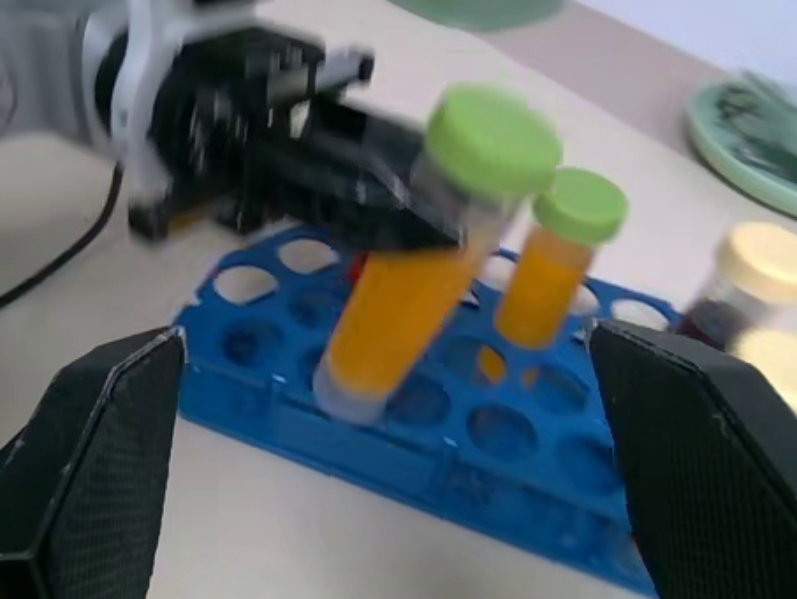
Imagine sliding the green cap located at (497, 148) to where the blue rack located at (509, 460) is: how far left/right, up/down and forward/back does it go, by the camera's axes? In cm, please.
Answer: right: 2.5 centimetres, down: 9.7 centimetres, forward: 8.4 centimetres
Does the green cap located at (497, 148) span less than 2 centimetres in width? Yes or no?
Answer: no
